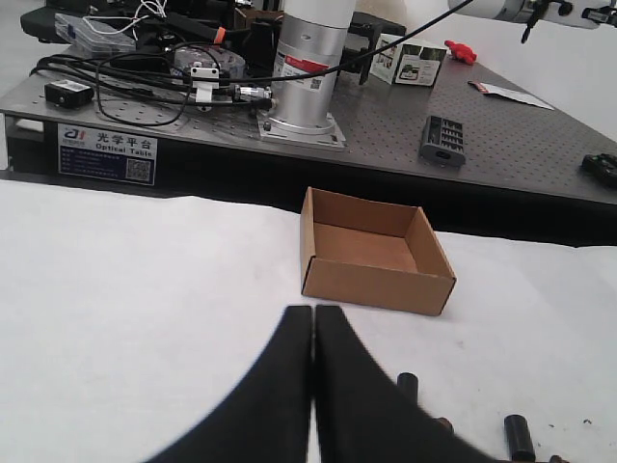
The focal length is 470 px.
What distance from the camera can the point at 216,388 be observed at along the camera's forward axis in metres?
0.368

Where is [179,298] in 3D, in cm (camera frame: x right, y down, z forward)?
(-12.0, 8.1, 44.3)

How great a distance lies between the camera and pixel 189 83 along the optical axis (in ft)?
2.302

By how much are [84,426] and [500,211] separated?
2.084ft

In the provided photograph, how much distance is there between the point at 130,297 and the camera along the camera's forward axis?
0.431 metres

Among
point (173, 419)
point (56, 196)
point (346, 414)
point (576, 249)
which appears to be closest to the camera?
point (346, 414)

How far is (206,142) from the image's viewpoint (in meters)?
0.630

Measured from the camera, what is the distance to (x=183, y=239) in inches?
20.50

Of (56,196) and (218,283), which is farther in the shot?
(56,196)

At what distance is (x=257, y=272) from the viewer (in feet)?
1.639

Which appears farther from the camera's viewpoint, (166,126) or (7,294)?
(166,126)

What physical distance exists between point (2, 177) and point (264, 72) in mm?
461

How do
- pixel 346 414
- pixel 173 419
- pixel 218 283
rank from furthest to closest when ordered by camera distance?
pixel 218 283
pixel 173 419
pixel 346 414

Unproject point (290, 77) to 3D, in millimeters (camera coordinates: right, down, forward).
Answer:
(-26, -187, 667)

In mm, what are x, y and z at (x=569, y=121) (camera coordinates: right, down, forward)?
(661, -229, 1221)

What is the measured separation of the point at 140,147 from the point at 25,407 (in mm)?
371

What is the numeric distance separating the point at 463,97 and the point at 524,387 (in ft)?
2.945

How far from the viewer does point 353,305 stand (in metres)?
0.489

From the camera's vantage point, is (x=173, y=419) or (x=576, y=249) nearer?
(x=173, y=419)

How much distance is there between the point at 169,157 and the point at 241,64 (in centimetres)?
22.1

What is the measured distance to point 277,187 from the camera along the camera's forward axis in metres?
0.675

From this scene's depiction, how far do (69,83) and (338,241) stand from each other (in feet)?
1.376

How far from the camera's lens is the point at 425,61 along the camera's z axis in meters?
1.158
